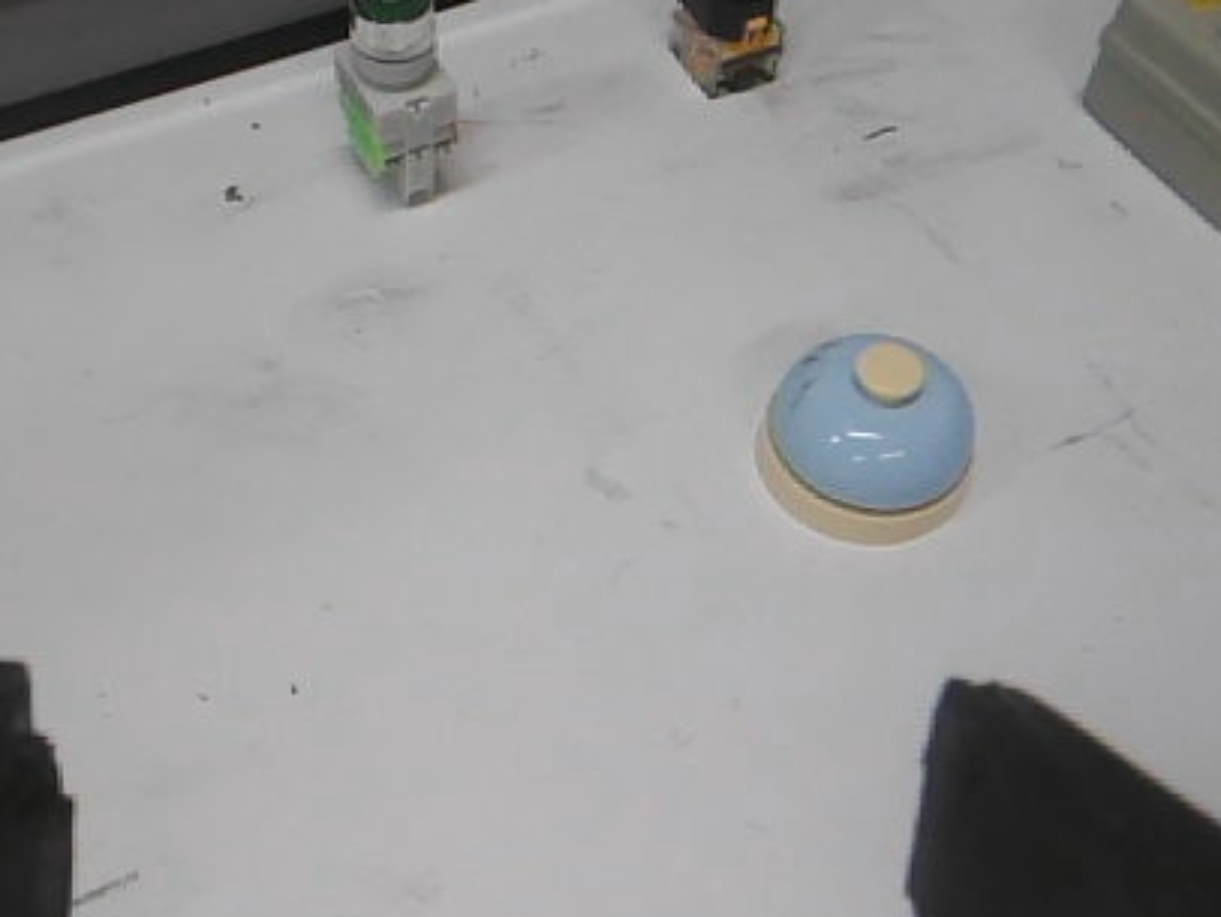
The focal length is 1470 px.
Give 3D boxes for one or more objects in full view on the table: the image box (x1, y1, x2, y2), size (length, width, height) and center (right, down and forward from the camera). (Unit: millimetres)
1. blue dome button: [758, 334, 974, 544], [55, 43, 42], [73, -4, 431] mm

